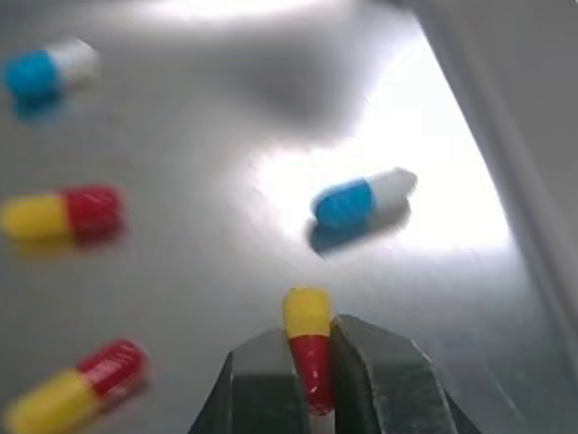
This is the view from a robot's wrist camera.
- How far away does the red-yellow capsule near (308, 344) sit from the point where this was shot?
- Its depth is about 3.9 in.
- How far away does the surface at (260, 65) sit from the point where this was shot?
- Its depth is about 6.5 in.
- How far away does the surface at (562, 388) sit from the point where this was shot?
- Its depth is about 4.5 in.
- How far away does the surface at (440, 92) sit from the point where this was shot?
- Its depth is about 6.4 in.
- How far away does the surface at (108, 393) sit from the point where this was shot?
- Its depth is about 4.3 in.
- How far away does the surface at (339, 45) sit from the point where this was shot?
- Its depth is about 6.7 in.
